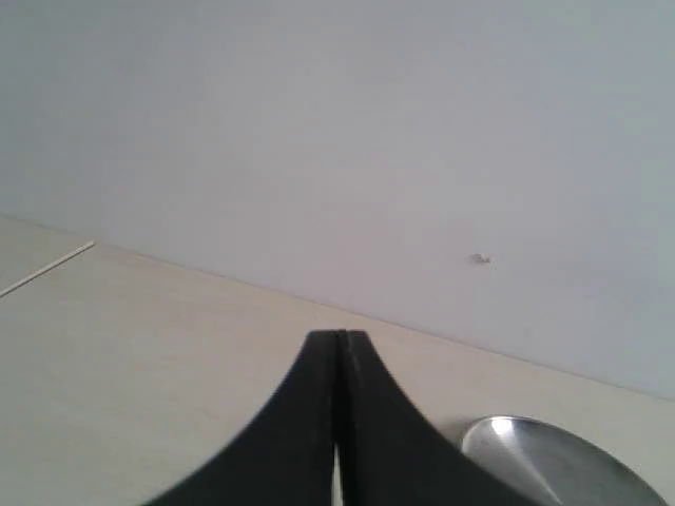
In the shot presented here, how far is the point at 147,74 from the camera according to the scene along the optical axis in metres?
0.628

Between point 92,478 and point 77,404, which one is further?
point 77,404

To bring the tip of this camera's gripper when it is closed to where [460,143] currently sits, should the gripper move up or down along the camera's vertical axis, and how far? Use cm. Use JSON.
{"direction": "up", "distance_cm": 13.4}

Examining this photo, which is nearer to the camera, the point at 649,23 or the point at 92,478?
the point at 92,478

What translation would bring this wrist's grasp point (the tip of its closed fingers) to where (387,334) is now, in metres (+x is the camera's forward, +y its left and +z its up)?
(0.563, -0.067, -0.107)

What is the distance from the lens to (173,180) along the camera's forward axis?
67.1cm

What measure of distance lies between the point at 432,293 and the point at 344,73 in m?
0.305

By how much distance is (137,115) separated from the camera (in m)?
0.646

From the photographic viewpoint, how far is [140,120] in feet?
2.125

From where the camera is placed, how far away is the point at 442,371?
626 millimetres

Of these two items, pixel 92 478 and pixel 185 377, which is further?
pixel 185 377

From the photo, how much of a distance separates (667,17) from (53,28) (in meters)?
0.687

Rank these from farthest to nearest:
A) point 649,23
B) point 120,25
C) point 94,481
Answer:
1. point 120,25
2. point 649,23
3. point 94,481

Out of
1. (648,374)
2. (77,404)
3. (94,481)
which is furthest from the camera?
(648,374)

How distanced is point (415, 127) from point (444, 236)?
145 millimetres

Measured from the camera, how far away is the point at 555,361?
707 mm

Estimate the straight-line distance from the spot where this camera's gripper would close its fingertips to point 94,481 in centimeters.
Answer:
32.6

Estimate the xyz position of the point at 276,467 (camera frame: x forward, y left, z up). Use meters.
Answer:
(0.066, 0.007, -0.030)

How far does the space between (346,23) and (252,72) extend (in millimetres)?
123

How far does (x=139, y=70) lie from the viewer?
62.6cm

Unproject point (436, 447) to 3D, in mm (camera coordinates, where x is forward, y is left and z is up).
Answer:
(72, -14, -30)

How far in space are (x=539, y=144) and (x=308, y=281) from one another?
336 mm

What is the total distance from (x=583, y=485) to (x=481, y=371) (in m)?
0.182

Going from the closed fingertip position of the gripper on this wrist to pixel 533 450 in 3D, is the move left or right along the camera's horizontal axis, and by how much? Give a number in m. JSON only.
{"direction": "right", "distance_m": 0.192}

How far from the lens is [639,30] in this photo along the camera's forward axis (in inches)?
22.03

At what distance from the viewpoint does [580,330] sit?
687 millimetres

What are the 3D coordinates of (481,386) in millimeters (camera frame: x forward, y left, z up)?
(618, -172, -186)
